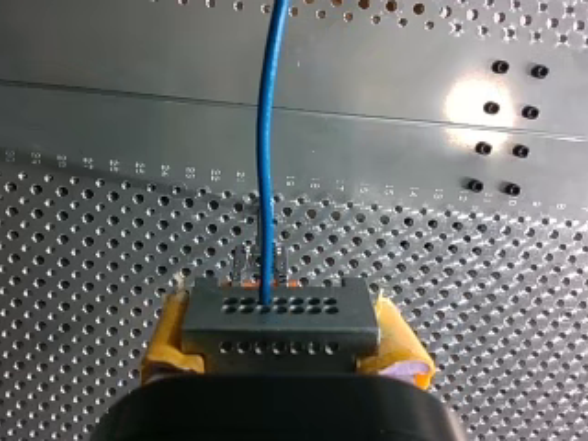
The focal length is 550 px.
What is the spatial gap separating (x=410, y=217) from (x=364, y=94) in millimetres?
106

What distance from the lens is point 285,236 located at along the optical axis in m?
0.456

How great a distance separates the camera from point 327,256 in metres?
0.461

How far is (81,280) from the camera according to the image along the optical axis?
456mm

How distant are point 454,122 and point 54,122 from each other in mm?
308

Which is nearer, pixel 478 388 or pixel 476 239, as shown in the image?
pixel 476 239

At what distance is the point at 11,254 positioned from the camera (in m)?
0.448

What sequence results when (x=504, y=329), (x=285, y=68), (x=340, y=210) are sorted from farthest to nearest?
(x=504, y=329)
(x=340, y=210)
(x=285, y=68)

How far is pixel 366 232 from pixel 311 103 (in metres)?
0.114

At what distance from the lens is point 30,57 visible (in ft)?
1.333

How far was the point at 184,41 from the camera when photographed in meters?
0.409

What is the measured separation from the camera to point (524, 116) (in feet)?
1.428

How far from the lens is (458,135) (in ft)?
1.438

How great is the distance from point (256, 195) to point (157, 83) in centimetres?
11.4

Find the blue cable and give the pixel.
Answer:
(267,138)

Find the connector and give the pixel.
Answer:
(282, 311)

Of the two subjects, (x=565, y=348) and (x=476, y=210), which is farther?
(x=565, y=348)

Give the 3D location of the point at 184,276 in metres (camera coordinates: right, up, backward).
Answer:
(-0.092, -0.047, -0.459)

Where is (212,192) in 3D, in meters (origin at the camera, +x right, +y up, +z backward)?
(-0.066, 0.023, -0.442)
